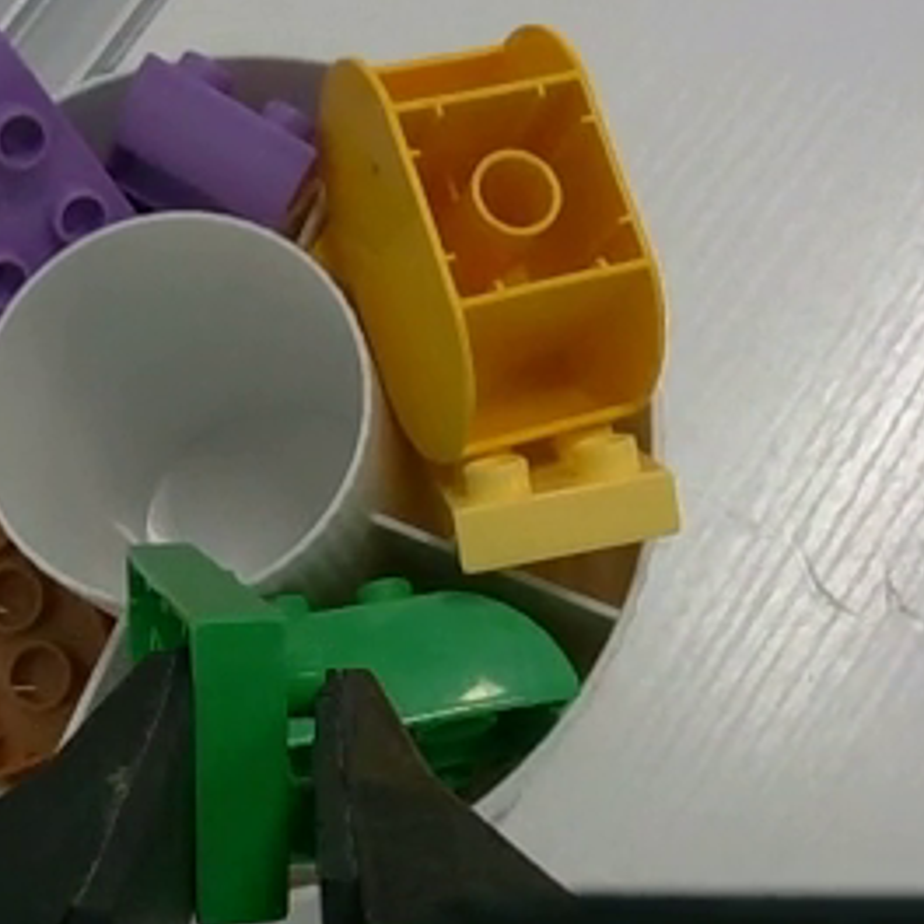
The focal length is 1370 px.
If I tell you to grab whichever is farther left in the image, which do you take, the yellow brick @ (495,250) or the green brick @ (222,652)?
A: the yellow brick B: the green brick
B: the green brick
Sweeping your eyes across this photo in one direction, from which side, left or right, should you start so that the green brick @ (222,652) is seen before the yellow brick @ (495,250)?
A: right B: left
B: left
